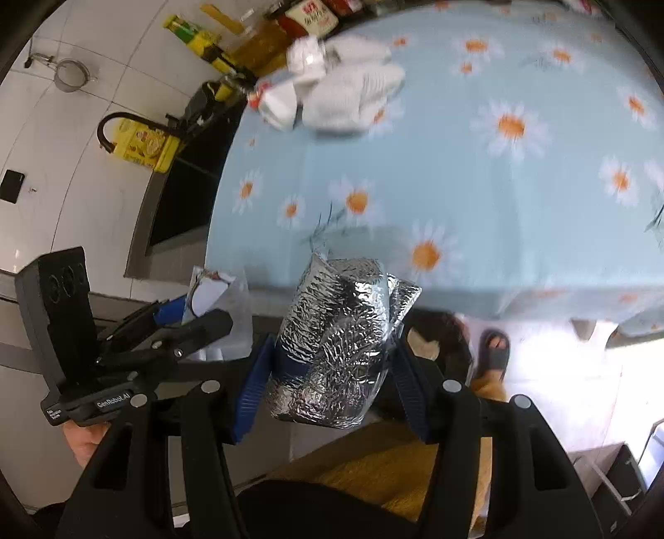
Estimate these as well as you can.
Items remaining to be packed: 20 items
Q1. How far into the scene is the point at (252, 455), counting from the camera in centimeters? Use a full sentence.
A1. The z-distance from the camera to the point at (252, 455) is 100.1 centimeters.

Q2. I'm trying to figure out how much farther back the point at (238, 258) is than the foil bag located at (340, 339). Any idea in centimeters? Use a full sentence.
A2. Subtracting the depth of the foil bag located at (340, 339) from that of the point at (238, 258) gives 19.4 centimeters.

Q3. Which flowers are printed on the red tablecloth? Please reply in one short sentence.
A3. The tablecloth is light blue rather than red, and it is printed with white daisies.

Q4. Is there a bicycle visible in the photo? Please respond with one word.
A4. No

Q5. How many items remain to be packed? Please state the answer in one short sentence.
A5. There are 20 items remaining to be packed.

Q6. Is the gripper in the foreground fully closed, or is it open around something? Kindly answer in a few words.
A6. Open around an object

